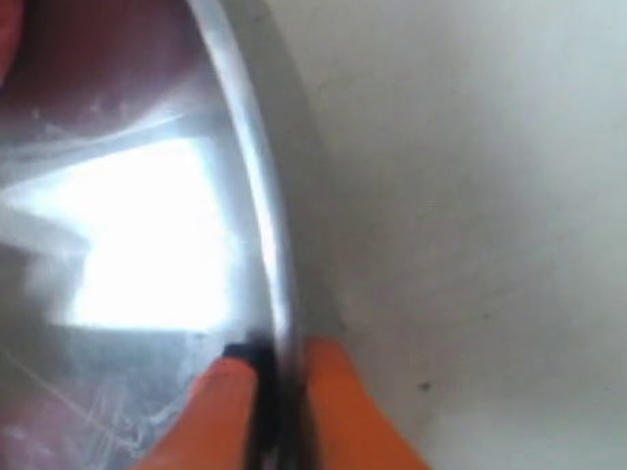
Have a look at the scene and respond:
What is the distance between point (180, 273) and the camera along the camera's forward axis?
0.125 meters

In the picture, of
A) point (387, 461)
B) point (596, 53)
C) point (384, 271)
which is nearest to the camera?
point (387, 461)

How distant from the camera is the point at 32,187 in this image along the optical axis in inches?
5.25

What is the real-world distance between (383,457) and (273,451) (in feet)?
0.107

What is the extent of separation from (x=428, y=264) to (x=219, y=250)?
4.0 cm

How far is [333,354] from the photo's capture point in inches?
4.40

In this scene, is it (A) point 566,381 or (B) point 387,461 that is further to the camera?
(A) point 566,381

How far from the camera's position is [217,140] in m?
0.115

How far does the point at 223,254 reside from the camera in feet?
0.396

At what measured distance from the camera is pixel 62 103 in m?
0.125

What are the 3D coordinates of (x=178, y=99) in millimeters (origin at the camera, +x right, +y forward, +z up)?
(-24, 116, 24)

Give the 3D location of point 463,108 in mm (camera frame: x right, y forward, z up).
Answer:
(27, 122, 23)

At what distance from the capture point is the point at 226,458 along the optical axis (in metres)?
0.081

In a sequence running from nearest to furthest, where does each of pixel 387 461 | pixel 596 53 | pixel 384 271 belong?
pixel 387 461 < pixel 596 53 < pixel 384 271

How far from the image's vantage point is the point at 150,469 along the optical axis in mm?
77

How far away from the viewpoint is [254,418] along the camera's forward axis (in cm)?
10.0

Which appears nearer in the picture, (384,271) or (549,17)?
(549,17)

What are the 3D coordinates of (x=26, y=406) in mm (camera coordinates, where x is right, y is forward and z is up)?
(-62, 145, -37)

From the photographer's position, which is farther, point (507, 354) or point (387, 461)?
point (507, 354)

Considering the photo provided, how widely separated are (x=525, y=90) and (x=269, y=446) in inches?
2.88

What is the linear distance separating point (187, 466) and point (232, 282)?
0.047 meters

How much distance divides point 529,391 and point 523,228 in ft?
0.099

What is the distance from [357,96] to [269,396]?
0.193ft
